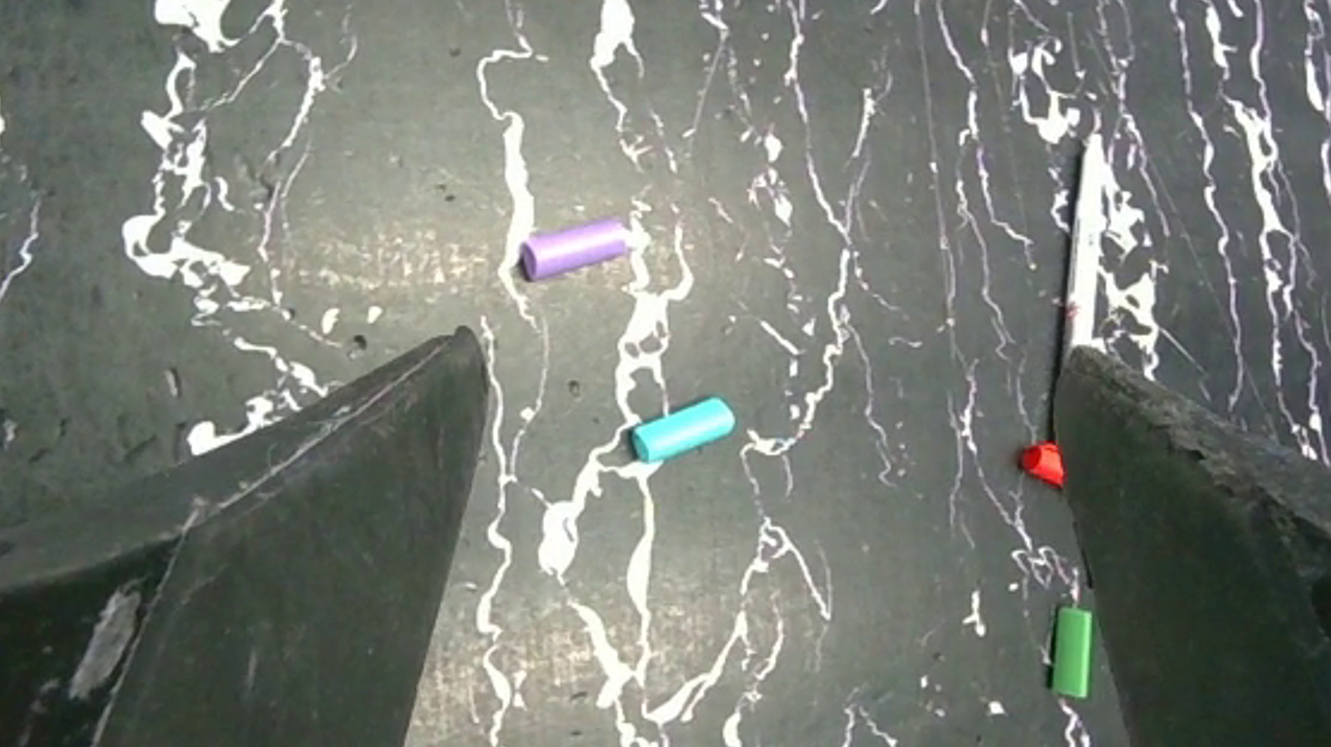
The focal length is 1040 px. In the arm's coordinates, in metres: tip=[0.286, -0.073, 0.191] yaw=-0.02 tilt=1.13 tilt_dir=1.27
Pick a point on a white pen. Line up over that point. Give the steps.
White pen: at (1088, 216)
Going straight down, the gripper lands at: (467, 387)
Offset right in the picture ≈ 0.246 m
Offset up in the picture ≈ 0.073 m
Picture right, in the arm's axes = (cos(yaw), sin(yaw)) = (cos(-0.02), sin(-0.02)) = (1.000, -0.020)
Picture up, in the arm's axes = (-sin(yaw), cos(yaw)) = (0.020, 1.000)
Move = offset right × picture right + offset up × picture up = 0.246 × (1.000, -0.020) + 0.073 × (0.020, 1.000) = (0.247, 0.068) m
Goal = tip + move = (0.286, -0.073) + (0.247, 0.068) = (0.533, -0.005) m
Distance to move = √(0.247² + 0.068²) = 0.256 m
Lined up to begin with (within 0.02 m)? 0.256 ≥ 0.02, so no
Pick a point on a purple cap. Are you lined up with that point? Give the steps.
Purple cap: at (587, 245)
Going straight down, the gripper lands at: (467, 387)
Offset right in the picture ≈ 0.032 m
Offset up in the picture ≈ 0.044 m
Picture right, in the arm's axes = (cos(yaw), sin(yaw)) = (cos(-0.02), sin(-0.02)) = (1.000, -0.020)
Picture up, in the arm's axes = (-sin(yaw), cos(yaw)) = (0.020, 1.000)
Move = offset right × picture right + offset up × picture up = 0.032 × (1.000, -0.020) + 0.044 × (0.020, 1.000) = (0.033, 0.043) m
Goal = tip + move = (0.286, -0.073) + (0.033, 0.043) = (0.319, -0.030) m
Distance to move = √(0.033² + 0.043²) = 0.054 m
Lined up (within 0.02 m)? 0.054 ≥ 0.02, so no
